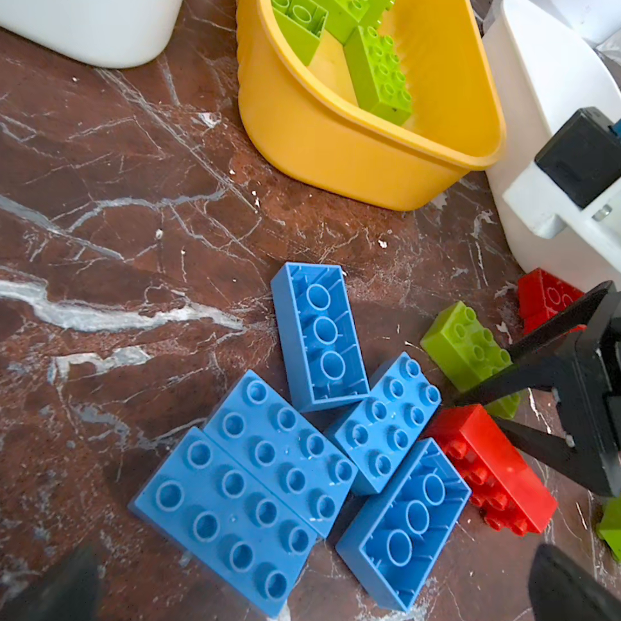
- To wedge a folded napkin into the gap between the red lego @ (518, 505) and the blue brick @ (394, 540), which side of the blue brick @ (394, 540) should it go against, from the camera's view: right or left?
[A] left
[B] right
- [B]
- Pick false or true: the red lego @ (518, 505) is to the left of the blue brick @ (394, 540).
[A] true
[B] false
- [B]
